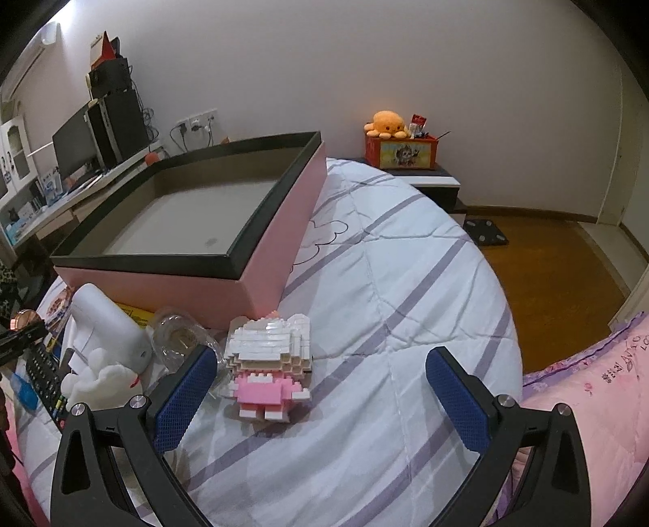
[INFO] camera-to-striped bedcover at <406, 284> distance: 15.5 cm
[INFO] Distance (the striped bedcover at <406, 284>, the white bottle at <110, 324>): 18.3 cm
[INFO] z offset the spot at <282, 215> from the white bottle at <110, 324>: 5.6 cm
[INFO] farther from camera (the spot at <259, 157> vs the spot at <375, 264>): the spot at <259, 157>
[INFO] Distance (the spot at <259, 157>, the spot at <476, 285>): 28.2 cm
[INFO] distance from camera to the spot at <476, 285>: 14.7 cm
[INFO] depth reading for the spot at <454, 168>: 124.2 cm
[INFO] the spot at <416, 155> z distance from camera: 100.2 cm
